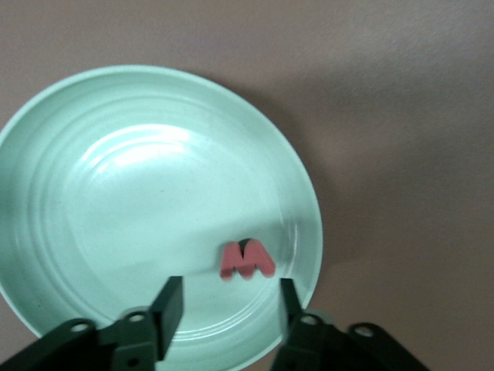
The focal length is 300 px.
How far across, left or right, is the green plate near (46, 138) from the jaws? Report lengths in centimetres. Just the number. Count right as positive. -10.8
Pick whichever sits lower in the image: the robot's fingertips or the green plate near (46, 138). the robot's fingertips
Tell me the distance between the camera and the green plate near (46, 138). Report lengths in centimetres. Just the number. 17.3
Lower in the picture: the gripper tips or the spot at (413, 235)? the gripper tips
